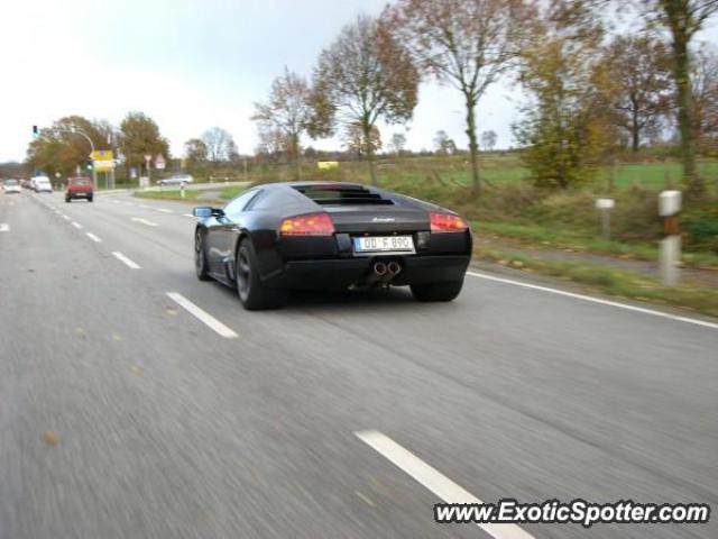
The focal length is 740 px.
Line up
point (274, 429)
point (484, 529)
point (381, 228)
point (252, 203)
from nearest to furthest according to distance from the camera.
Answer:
point (484, 529) < point (274, 429) < point (381, 228) < point (252, 203)

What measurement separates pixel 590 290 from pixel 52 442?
6.47 metres

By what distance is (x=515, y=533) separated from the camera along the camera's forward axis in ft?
8.50

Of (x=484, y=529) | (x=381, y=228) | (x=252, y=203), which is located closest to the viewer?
(x=484, y=529)

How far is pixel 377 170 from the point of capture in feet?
89.4

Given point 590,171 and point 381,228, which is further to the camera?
point 590,171

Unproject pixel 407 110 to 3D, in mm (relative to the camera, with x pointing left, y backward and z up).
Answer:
(-1465, -22312, 4767)

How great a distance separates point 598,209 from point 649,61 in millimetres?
2935

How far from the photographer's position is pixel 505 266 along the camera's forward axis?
10750 millimetres

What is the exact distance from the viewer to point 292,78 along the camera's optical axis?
3394 centimetres

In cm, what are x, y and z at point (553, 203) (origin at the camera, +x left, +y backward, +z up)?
(-430, -1642, 145)

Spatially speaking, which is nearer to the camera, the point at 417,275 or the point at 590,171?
the point at 417,275

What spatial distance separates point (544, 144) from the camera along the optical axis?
16.8 meters

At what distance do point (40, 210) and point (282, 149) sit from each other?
11591 millimetres

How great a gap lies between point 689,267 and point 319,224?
20.5 ft

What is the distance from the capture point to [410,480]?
3.03m

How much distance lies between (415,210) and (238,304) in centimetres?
200

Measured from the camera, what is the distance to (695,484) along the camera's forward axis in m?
2.98

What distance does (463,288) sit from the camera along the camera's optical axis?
853cm

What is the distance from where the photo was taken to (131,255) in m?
12.3

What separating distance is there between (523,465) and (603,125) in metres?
14.3

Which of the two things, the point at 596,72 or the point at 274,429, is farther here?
the point at 596,72

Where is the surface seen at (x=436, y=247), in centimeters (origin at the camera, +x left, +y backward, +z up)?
(-70, -668, 20)
